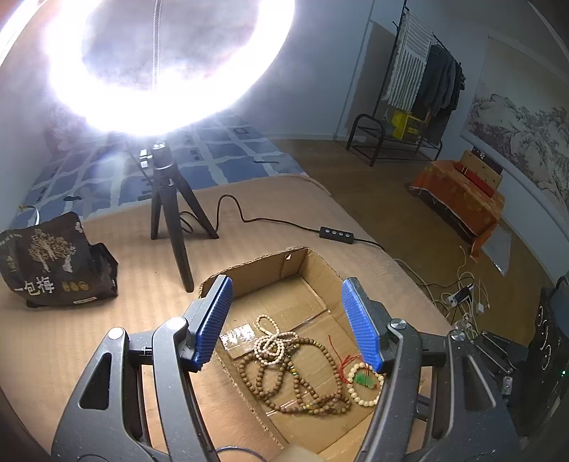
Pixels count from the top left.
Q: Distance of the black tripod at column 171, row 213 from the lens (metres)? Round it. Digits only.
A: 0.25
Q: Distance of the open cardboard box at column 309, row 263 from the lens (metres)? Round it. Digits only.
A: 0.31
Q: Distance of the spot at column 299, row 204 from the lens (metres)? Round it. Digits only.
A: 0.49
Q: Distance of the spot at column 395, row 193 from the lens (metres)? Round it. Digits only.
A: 1.39
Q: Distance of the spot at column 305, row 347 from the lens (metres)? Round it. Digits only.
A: 0.25
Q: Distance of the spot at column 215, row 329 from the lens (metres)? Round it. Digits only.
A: 0.09
